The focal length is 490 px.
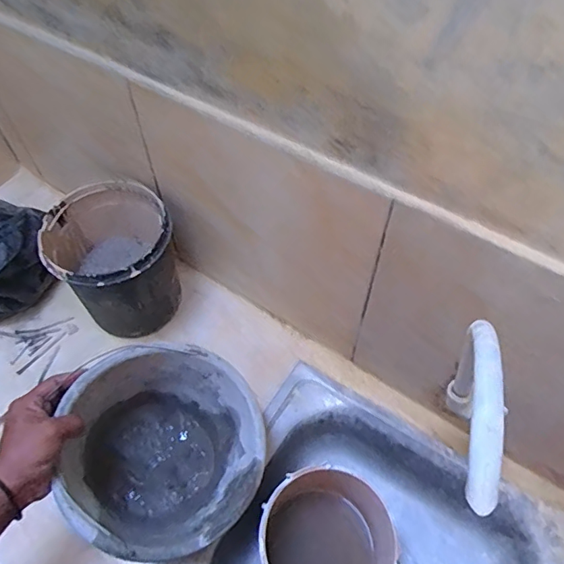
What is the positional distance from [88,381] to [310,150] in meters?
0.382

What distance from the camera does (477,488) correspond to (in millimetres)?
354

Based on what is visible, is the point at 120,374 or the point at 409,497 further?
the point at 409,497

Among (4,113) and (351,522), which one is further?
(4,113)

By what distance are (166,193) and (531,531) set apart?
731mm

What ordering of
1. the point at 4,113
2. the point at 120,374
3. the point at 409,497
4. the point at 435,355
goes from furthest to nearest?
the point at 4,113 → the point at 409,497 → the point at 435,355 → the point at 120,374

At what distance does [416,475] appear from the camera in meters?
0.810

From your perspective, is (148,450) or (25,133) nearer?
(148,450)

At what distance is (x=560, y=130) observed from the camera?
14.79 inches

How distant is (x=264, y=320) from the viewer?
0.860 metres

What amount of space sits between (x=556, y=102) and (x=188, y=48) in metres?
0.376

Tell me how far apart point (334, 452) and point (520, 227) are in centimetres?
52.1

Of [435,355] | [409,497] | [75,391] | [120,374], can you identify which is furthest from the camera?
[409,497]

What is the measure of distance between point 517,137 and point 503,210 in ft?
0.269

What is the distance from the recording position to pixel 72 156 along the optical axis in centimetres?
103.9

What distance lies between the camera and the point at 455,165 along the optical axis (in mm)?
453

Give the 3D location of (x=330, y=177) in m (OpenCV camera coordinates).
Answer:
(0.056, -0.121, 0.563)

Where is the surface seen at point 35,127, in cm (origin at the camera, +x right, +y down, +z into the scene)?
(-49.3, -31.0, 97.8)

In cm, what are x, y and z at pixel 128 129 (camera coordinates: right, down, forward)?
(-32.1, -31.9, 102.4)

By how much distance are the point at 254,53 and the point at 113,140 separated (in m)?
0.626

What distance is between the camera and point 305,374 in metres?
0.804

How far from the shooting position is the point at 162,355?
64.6 centimetres

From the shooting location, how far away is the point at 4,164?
3.329 ft
